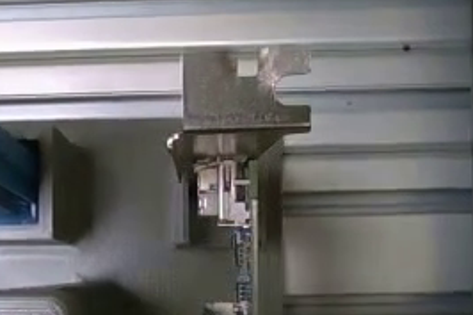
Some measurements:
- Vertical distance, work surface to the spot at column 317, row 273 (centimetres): 0
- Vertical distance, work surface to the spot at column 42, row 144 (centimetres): 4
